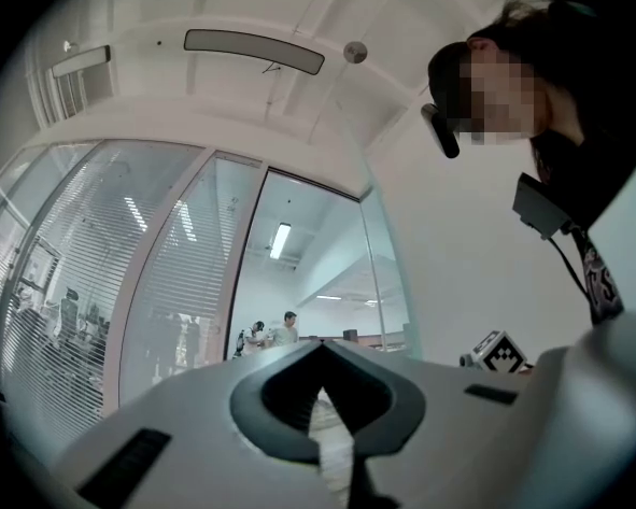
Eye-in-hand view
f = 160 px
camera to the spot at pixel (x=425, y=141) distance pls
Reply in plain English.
Somewhere near 1.30 metres.
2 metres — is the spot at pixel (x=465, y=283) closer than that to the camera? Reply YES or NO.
YES.
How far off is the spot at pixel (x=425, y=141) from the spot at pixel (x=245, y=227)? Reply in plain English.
Roughly 1.87 metres.
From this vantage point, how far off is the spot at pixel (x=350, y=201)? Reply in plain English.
1.45 metres from the camera.
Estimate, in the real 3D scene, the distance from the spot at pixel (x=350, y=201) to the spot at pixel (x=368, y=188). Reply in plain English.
Around 0.38 metres, point to point.
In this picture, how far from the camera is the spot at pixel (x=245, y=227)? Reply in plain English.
It's 0.85 metres away.
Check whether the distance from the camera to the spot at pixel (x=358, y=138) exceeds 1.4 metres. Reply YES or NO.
YES.
